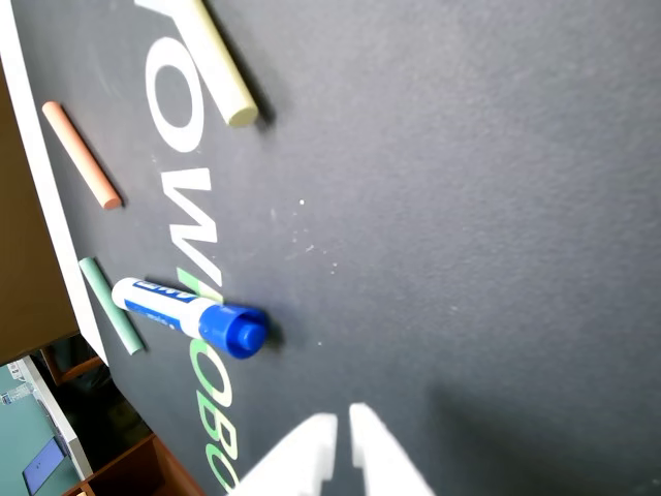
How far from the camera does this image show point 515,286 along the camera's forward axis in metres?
0.072

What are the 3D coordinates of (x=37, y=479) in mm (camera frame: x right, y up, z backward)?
(-1237, -966, -1483)

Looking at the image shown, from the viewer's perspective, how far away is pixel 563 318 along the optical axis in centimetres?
6.8

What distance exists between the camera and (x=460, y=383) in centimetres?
8.8

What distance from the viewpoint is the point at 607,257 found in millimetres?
60

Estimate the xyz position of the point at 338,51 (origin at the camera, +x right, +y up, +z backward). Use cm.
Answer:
(0.2, 4.6, -8.1)

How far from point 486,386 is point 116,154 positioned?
0.193 metres

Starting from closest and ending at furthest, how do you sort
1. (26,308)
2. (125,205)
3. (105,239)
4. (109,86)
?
(109,86)
(125,205)
(105,239)
(26,308)

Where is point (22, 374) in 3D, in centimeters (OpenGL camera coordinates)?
(-171.9, -68.3, -199.0)

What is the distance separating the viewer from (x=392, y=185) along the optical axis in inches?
3.26

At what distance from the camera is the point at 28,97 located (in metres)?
0.256

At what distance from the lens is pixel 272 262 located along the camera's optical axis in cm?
12.3

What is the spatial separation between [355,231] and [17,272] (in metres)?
0.503

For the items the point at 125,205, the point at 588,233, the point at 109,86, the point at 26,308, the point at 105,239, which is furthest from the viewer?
the point at 26,308

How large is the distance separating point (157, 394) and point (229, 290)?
17.5 centimetres

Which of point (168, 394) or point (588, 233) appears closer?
point (588, 233)

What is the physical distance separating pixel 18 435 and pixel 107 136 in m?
2.485

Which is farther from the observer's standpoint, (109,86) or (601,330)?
(109,86)

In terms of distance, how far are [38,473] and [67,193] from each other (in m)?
1.918

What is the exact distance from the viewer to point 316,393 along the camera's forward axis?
130 millimetres

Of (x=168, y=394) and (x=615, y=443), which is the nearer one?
(x=615, y=443)

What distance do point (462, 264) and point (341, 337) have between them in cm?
4.9

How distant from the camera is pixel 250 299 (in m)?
0.140
